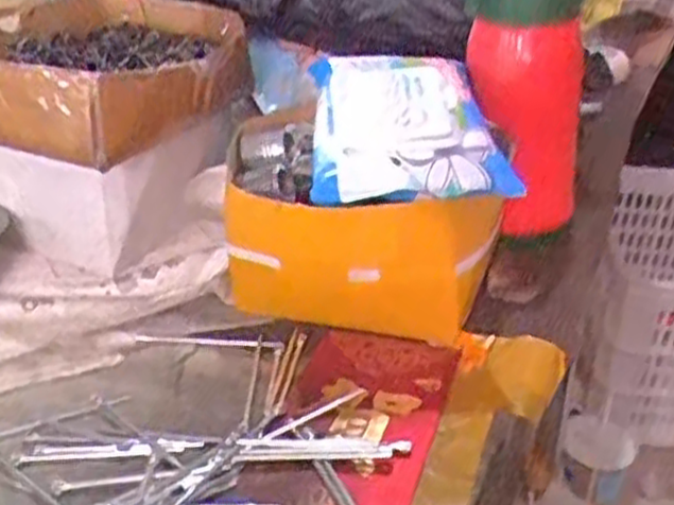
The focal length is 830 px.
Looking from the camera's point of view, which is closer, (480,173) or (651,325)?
(480,173)

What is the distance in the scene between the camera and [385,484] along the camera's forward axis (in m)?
0.416

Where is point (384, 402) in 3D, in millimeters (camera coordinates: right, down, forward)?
(27, 84, 463)

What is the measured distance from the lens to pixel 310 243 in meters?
0.488

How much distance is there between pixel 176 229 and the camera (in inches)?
25.07

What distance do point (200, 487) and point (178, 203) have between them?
0.266 metres

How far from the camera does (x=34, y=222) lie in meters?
0.613

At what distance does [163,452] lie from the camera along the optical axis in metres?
0.443

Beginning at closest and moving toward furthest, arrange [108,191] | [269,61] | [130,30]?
[108,191]
[130,30]
[269,61]

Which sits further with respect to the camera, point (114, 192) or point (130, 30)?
point (130, 30)

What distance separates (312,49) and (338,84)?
0.538 ft

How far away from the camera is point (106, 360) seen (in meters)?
0.515

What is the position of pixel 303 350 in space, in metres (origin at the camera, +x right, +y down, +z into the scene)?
(-0.021, 0.060, 0.508)

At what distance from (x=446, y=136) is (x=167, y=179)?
0.739 feet

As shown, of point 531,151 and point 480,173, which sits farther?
point 531,151

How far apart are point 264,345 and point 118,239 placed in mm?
142

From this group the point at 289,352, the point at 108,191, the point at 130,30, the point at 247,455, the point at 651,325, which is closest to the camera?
the point at 247,455

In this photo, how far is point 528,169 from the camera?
68.6cm

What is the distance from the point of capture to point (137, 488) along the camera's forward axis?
0.419m

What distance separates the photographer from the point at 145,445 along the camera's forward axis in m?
0.444

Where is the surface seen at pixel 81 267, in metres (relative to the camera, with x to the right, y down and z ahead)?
(-0.185, 0.011, 0.612)

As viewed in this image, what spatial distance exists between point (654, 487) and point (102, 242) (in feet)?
3.344

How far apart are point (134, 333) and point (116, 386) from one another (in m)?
0.049
